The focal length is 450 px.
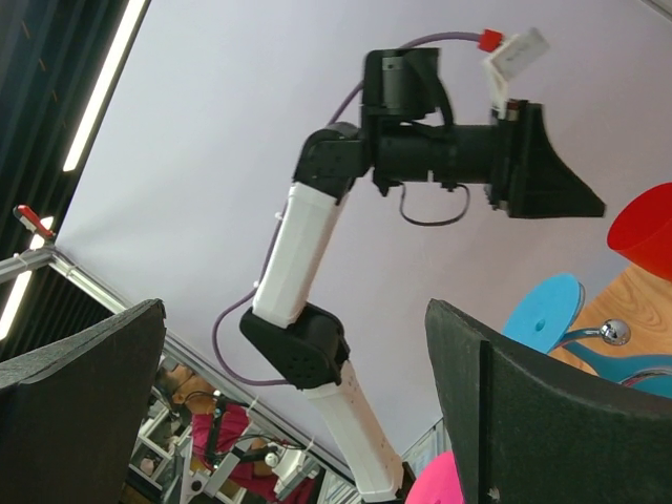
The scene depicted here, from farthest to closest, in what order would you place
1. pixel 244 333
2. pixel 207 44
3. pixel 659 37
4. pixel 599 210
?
pixel 207 44
pixel 659 37
pixel 244 333
pixel 599 210

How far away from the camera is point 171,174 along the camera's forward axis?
35.44 inches

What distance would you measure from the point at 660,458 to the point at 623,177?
0.828 metres

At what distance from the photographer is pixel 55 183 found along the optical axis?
270.2 centimetres

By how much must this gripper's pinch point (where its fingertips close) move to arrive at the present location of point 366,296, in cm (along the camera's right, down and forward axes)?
(7.4, 6.9, 75.0)

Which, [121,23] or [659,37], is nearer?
[659,37]

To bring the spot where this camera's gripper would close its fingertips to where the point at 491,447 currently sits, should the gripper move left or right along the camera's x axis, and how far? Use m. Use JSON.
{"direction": "right", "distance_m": 0.047}

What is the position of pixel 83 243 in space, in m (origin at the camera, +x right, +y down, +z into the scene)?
(-0.575, -0.020, 0.993)

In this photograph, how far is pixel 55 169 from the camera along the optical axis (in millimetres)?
2635

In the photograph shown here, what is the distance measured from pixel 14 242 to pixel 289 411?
2555 millimetres

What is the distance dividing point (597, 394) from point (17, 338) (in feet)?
14.425

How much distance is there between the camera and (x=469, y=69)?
744 millimetres

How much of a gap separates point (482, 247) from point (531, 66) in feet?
1.003

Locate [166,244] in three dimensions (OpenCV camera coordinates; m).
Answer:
(-0.365, -0.017, 0.951)

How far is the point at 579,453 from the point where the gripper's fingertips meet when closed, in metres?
0.096

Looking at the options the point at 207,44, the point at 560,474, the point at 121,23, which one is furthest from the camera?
the point at 121,23

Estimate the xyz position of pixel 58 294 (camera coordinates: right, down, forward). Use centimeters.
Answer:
(-237.7, 36.4, 371.7)

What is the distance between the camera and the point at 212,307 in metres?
0.975

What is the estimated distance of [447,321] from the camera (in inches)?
5.01

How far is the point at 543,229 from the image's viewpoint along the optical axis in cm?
79.7

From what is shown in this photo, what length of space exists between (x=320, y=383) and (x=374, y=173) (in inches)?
10.26

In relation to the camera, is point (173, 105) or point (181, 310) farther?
point (181, 310)

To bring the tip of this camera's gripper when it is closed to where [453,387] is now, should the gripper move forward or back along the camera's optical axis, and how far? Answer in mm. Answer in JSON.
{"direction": "back", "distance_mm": 26}

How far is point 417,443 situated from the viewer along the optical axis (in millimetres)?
967

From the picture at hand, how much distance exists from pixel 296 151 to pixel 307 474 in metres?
1.182

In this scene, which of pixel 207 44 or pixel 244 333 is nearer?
pixel 244 333

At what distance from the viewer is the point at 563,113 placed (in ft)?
2.421
